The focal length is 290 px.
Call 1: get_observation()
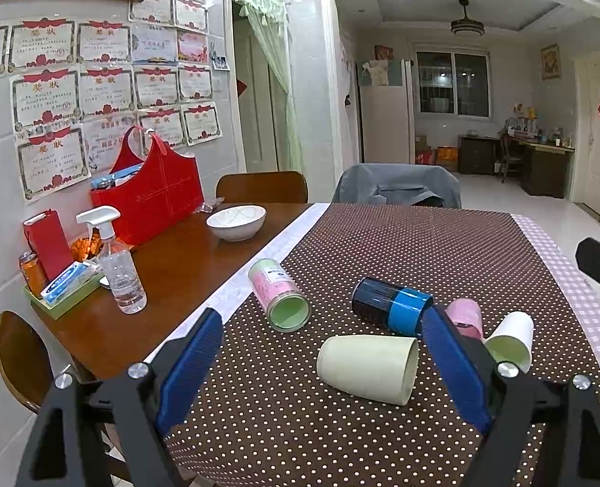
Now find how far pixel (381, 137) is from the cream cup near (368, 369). 3883 millimetres
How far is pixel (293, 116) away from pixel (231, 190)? 1400 millimetres
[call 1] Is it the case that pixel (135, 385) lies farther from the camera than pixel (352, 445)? No
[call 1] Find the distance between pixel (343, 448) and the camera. 245 millimetres
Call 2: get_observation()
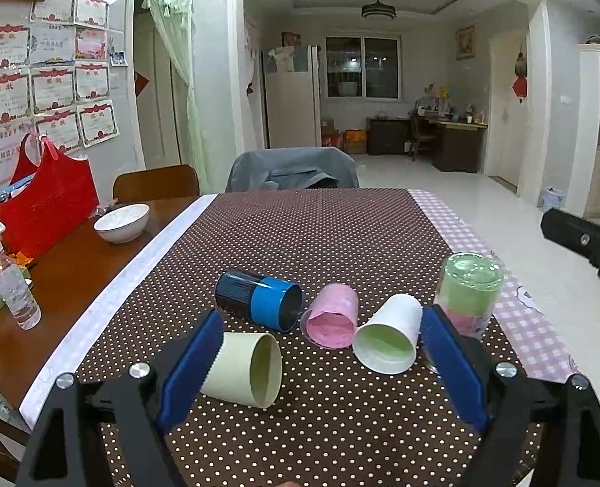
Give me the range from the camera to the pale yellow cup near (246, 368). 240 millimetres
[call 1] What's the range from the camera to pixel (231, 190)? 1251 millimetres
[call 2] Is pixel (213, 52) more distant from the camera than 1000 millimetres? Yes
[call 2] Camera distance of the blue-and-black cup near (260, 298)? 357 millimetres
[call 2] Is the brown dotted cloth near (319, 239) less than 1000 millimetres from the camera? Yes
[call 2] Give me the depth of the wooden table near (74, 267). 557 millimetres
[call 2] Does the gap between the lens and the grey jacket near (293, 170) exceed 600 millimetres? Yes
